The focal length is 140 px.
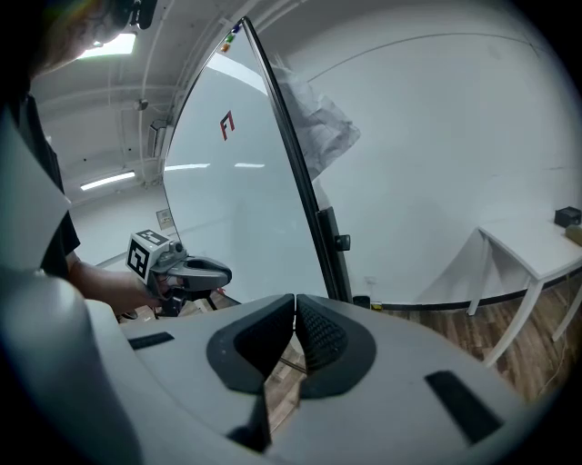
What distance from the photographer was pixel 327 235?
0.645 feet

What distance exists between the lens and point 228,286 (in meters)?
0.55

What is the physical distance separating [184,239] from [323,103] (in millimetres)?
1068

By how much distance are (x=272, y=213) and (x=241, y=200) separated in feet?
0.32

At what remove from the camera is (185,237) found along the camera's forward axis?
2.528 ft

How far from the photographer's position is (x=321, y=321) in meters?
0.07

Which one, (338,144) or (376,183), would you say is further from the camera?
(376,183)

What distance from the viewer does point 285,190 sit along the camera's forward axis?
228 millimetres

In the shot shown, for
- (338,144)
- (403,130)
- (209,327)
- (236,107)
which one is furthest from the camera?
(403,130)

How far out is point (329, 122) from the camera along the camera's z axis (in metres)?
0.18

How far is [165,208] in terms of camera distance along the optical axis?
9.857ft

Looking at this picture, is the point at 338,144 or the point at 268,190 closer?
the point at 338,144

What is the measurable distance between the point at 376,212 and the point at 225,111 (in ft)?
3.37

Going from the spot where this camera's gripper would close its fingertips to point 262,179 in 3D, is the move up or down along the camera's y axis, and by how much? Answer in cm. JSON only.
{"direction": "up", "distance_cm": 14.8}

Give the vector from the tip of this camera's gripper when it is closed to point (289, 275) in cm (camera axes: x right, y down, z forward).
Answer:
(-0.1, 5.0, 18.6)

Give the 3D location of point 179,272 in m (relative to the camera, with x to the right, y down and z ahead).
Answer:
(-0.187, 0.071, 0.182)

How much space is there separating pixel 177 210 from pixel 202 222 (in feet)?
1.40

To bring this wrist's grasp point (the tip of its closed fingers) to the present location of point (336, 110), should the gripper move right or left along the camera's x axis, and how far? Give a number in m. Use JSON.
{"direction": "right", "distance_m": 0.072}

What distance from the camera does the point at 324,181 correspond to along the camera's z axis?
104.3 cm

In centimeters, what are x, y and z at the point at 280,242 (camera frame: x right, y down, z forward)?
(-2.6, 2.8, 27.6)

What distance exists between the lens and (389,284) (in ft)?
3.24

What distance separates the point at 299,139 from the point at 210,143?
276 millimetres

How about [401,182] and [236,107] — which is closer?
[236,107]

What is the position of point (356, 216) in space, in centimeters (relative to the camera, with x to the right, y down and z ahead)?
(48.1, -9.7, 99.7)

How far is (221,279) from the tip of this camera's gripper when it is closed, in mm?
147

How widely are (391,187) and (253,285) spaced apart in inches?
39.59

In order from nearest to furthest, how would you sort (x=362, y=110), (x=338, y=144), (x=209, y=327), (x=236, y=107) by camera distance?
(x=209, y=327)
(x=338, y=144)
(x=236, y=107)
(x=362, y=110)
